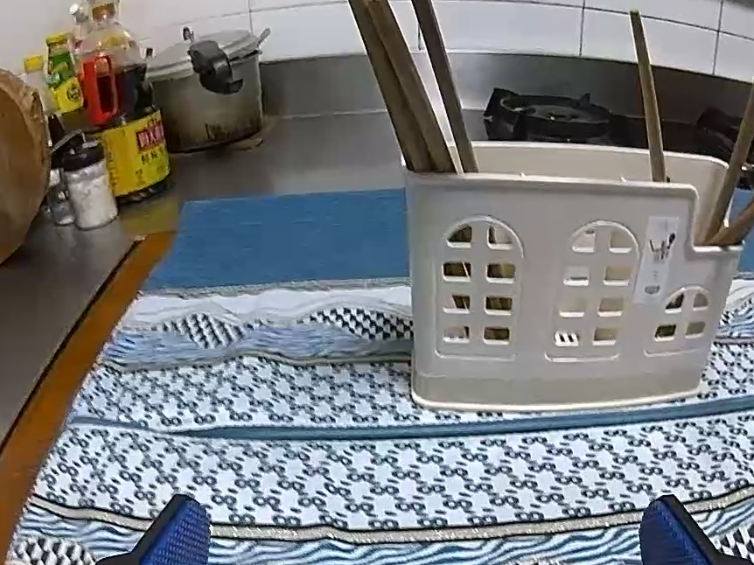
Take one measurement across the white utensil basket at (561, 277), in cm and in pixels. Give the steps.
Real size ~ 15.5 cm
Opposite edges: (573, 145), (573, 407)
Size in the image = 407 - 145 = 262 px
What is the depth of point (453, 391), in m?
0.317
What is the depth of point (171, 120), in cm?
76.9
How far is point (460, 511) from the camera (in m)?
0.271
